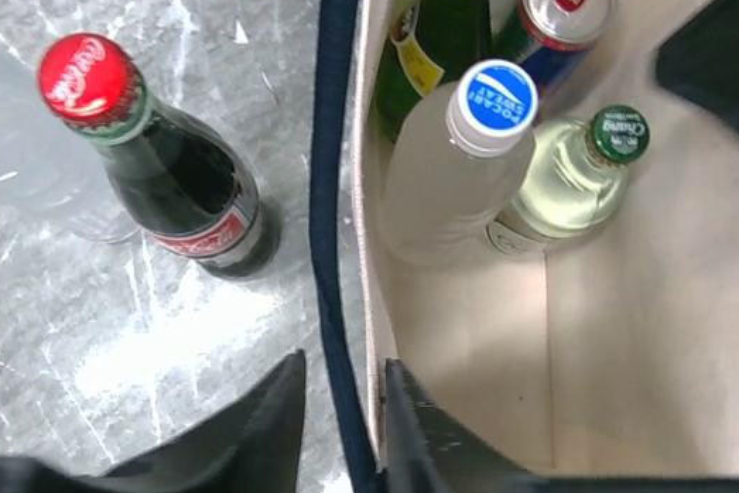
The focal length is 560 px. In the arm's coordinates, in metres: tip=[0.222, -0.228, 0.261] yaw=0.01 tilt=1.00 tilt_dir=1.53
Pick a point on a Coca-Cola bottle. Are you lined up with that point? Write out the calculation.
Coca-Cola bottle: at (181, 182)
Going straight down, the gripper lands at: (332, 367)
Gap right in the image ≈ -0.063 m
Gap up in the image ≈ 0.072 m
Image right, in the arm's axes = (cos(yaw), sin(yaw)) = (cos(0.01), sin(0.01)) = (1.000, 0.010)
Image up, in the arm's axes = (-sin(yaw), cos(yaw)) = (-0.010, 1.000)
Move = gap right × image right + gap up × image up = -0.063 × (1.000, 0.010) + 0.072 × (-0.010, 1.000) = (-0.064, 0.071) m
Target = tip + move = (0.222, -0.228) + (-0.064, 0.071) = (0.158, -0.157) m
Distance to move = √((-0.064)² + 0.071²) = 0.096 m
Lined up (within 0.02 m)? 0.096 ≥ 0.02, so no
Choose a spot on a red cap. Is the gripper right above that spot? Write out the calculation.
Red cap: at (88, 76)
Going straight down, the gripper lands at: (332, 367)
Gap right in the image ≈ -0.074 m
Gap up in the image ≈ 0.082 m
Image right, in the arm's axes = (cos(yaw), sin(yaw)) = (cos(0.01), sin(0.01)) = (1.000, 0.010)
Image up, in the arm's axes = (-sin(yaw), cos(yaw)) = (-0.010, 1.000)
Move = gap right × image right + gap up × image up = -0.074 × (1.000, 0.010) + 0.082 × (-0.010, 1.000) = (-0.075, 0.081) m
Target = tip + move = (0.222, -0.228) + (-0.075, 0.081) = (0.147, -0.147) m
Distance to move = √((-0.075)² + 0.081²) = 0.110 m
Lined up (within 0.02 m)? 0.110 ≥ 0.02, so no
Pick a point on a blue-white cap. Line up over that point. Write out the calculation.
Blue-white cap: at (492, 108)
Going straight down, the gripper lands at: (332, 367)
Gap right in the image ≈ 0.053 m
Gap up in the image ≈ 0.094 m
Image right, in the arm's axes = (cos(yaw), sin(yaw)) = (cos(0.01), sin(0.01)) = (1.000, 0.010)
Image up, in the arm's axes = (-sin(yaw), cos(yaw)) = (-0.010, 1.000)
Move = gap right × image right + gap up × image up = 0.053 × (1.000, 0.010) + 0.094 × (-0.010, 1.000) = (0.052, 0.095) m
Target = tip + move = (0.222, -0.228) + (0.052, 0.095) = (0.274, -0.133) m
Distance to move = √(0.052² + 0.095²) = 0.108 m
Lined up before moving (within 0.02 m)? 0.108 ≥ 0.02, so no
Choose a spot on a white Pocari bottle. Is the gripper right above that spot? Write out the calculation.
White Pocari bottle: at (464, 147)
Going straight down, the gripper lands at: (332, 367)
Gap right in the image ≈ 0.048 m
Gap up in the image ≈ 0.087 m
Image right, in the arm's axes = (cos(yaw), sin(yaw)) = (cos(0.01), sin(0.01)) = (1.000, 0.010)
Image up, in the arm's axes = (-sin(yaw), cos(yaw)) = (-0.010, 1.000)
Move = gap right × image right + gap up × image up = 0.048 × (1.000, 0.010) + 0.087 × (-0.010, 1.000) = (0.047, 0.087) m
Target = tip + move = (0.222, -0.228) + (0.047, 0.087) = (0.269, -0.141) m
Distance to move = √(0.047² + 0.087²) = 0.099 m
Lined up (within 0.02 m)? 0.099 ≥ 0.02, so no
